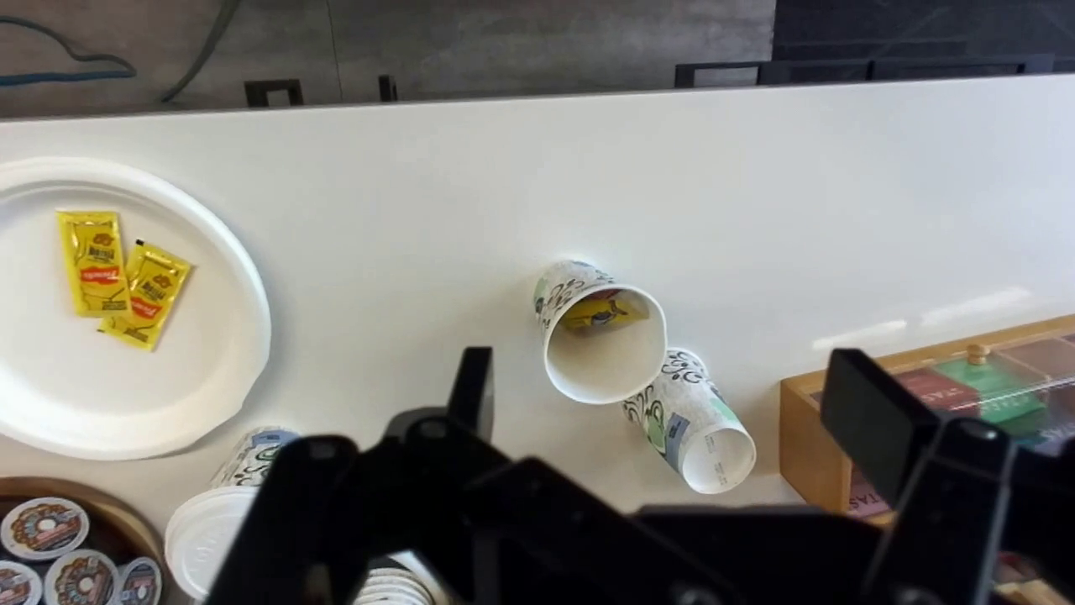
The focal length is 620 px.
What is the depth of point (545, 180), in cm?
47.9
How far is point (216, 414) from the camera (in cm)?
47.3
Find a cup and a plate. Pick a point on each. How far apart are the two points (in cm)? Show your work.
Cup: at (695, 434), depth ≈ 46.1 cm
Plate: at (102, 400), depth ≈ 46.9 cm
Gap in the image plane ≈ 45.0 cm
Depth gap = 46.9 - 46.1 = 0.8 cm
Straight-line distance = sqrt(gap in the image plane^2 + depth gap^2) = sqrt(45.0^2 + 0.8^2) = 45.0 cm
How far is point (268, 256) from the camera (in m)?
0.460
